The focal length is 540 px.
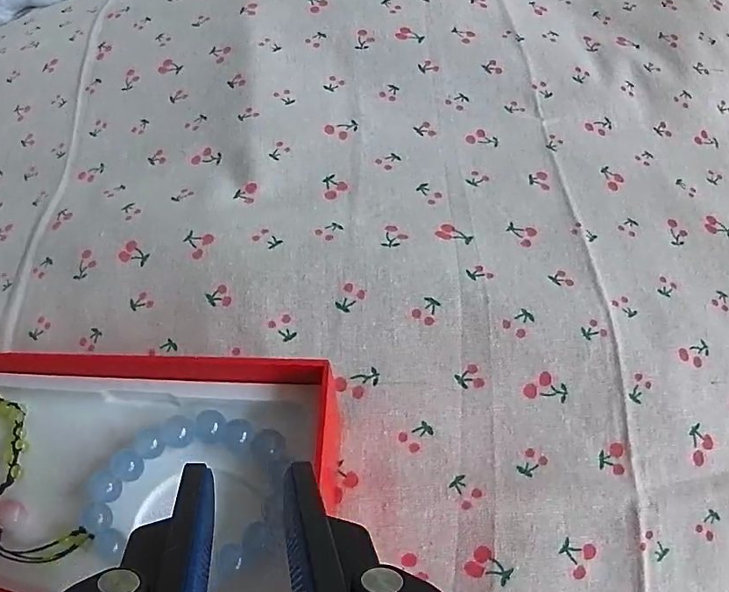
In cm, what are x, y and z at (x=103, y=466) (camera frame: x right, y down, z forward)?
(-9.1, 6.0, 16.8)

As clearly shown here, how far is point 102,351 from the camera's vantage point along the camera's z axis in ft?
0.753

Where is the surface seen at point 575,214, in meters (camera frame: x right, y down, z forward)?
(0.110, -0.043, 0.264)

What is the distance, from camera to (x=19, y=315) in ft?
0.791

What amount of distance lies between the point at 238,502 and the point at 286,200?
16.0 centimetres

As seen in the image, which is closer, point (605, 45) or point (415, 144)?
point (415, 144)

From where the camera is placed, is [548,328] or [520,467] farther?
[548,328]

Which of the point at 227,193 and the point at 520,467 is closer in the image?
the point at 520,467

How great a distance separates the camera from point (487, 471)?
0.196 meters

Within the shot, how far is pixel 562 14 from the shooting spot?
0.335 metres

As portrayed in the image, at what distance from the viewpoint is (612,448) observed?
0.648 ft

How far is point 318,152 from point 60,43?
0.781ft

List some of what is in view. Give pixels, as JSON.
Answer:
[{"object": "pale blue bead bracelet", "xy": [159, 443]}]

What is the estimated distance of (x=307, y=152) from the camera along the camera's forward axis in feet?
0.939

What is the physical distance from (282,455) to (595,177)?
22.5 cm

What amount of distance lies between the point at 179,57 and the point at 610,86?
27.8 centimetres

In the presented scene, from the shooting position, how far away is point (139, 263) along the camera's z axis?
24.8cm

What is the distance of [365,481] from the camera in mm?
198
